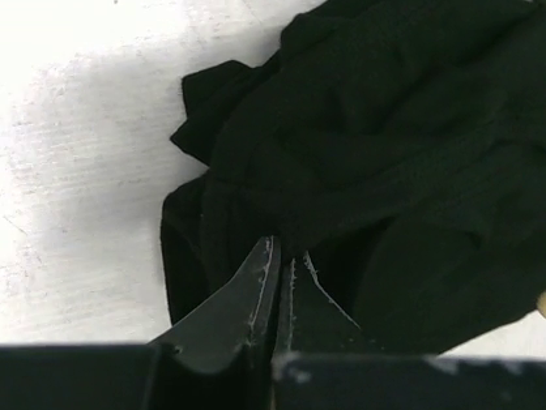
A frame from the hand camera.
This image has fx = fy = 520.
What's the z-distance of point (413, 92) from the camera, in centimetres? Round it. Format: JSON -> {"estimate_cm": 19}
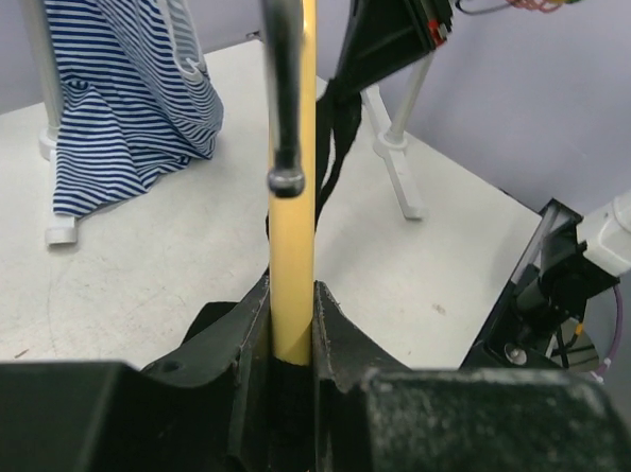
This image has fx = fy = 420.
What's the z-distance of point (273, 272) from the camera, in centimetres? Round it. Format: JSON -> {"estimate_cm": 11}
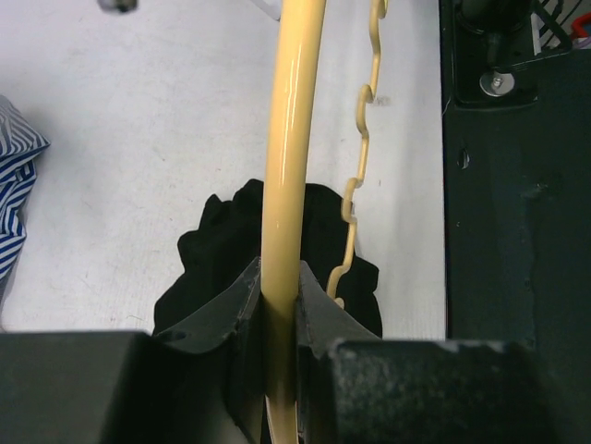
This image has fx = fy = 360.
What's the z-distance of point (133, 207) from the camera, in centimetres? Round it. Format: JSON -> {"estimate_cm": 39}
